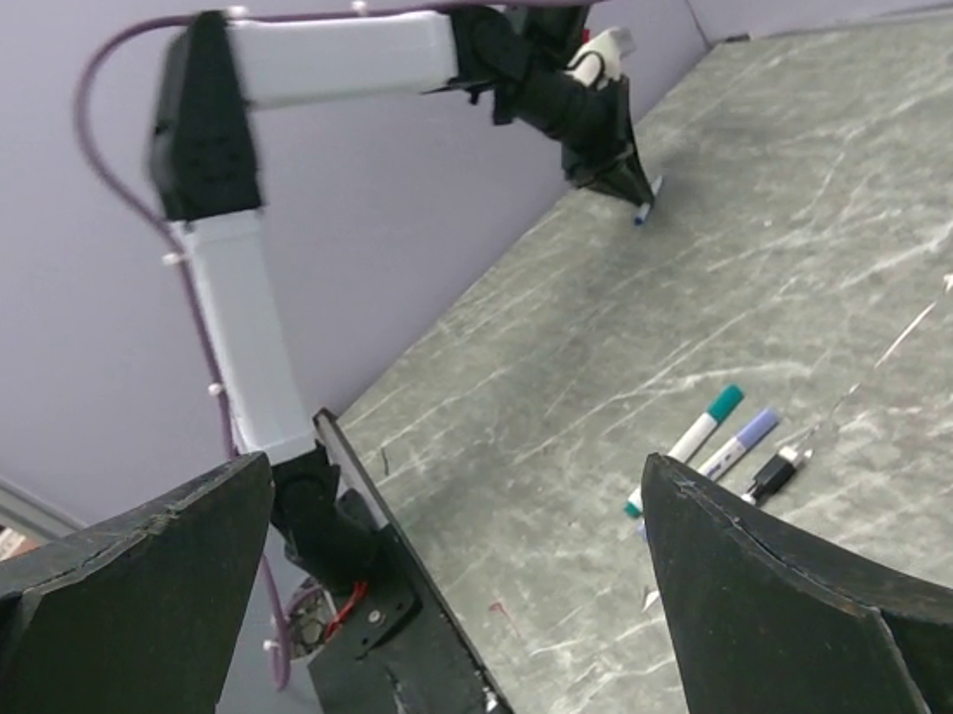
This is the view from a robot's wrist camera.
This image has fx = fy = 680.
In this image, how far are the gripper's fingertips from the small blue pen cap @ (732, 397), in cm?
39.7 centimeters
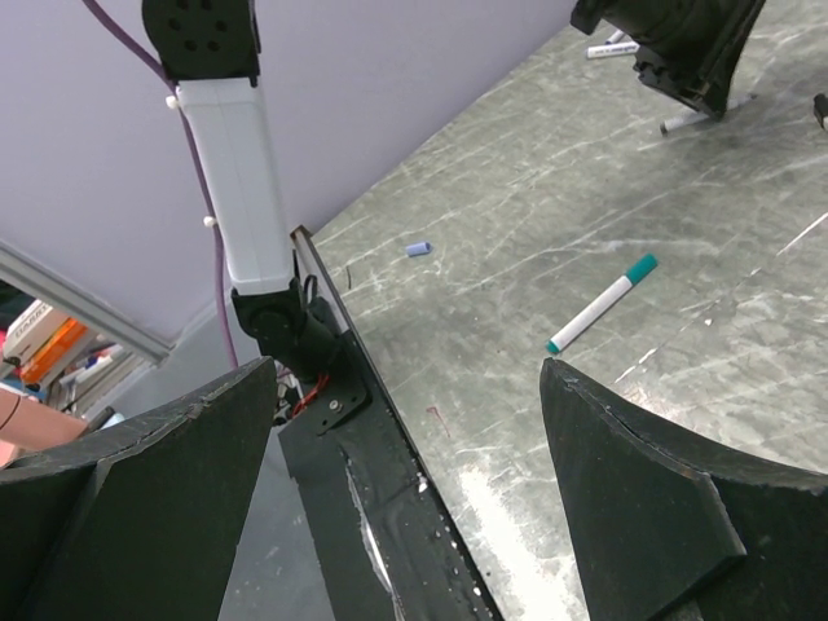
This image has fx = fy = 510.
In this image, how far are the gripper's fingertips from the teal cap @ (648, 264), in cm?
36.1 centimeters
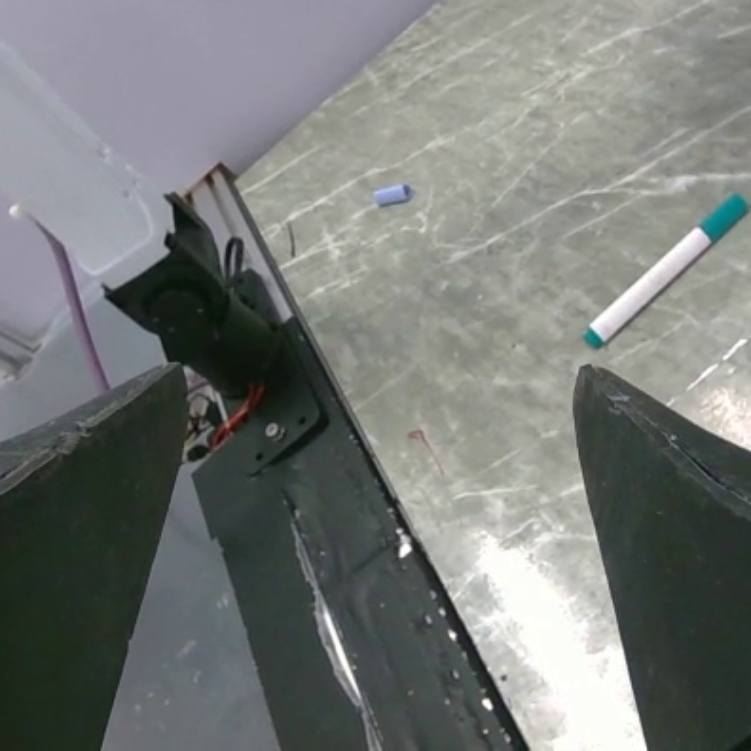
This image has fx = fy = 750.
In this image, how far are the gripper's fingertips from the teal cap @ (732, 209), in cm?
35.2 centimeters
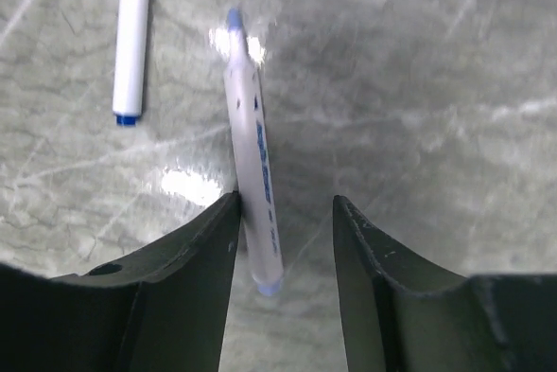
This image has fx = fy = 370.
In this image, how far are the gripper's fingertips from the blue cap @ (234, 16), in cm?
7.3 centimeters
